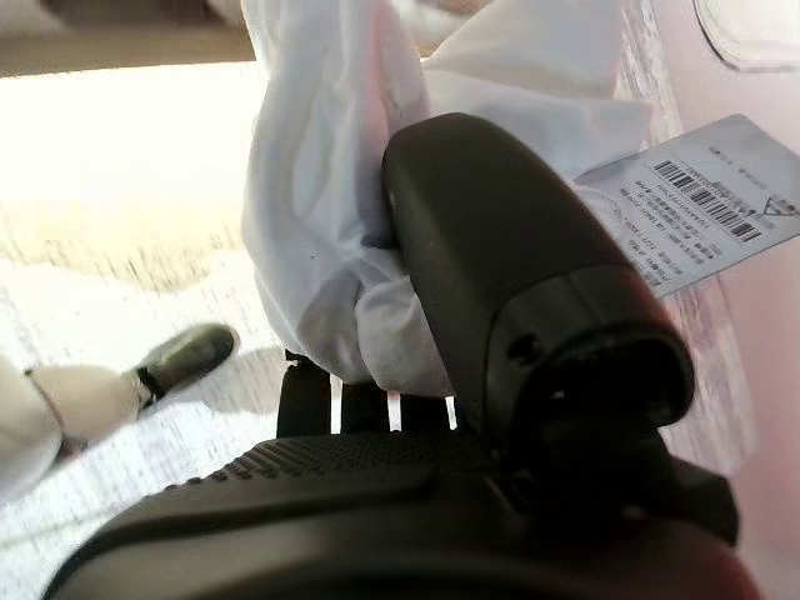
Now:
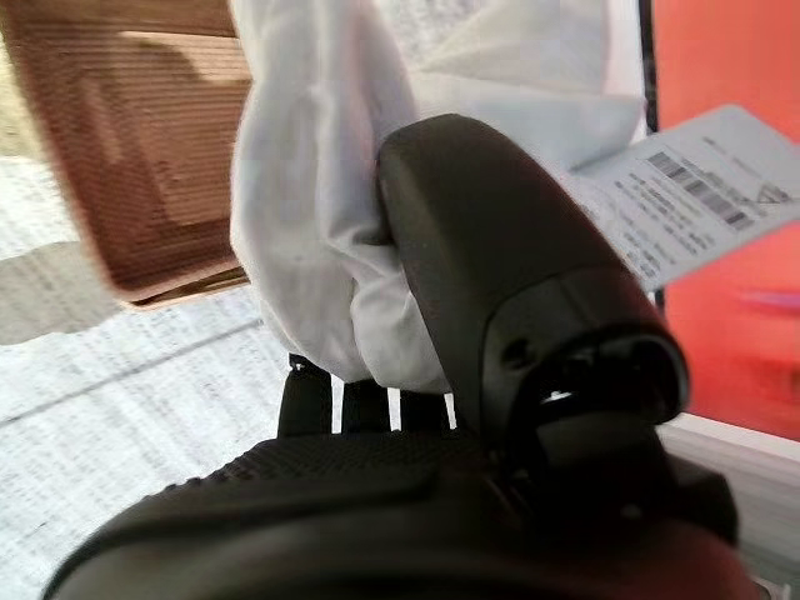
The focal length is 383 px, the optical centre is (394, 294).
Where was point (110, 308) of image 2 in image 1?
hidden
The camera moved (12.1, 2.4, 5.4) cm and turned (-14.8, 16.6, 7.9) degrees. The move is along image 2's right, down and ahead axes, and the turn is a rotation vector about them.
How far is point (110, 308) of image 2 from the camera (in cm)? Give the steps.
Same point in image 1: hidden, so can't triangulate
Estimated depth ≈ 60.7 cm
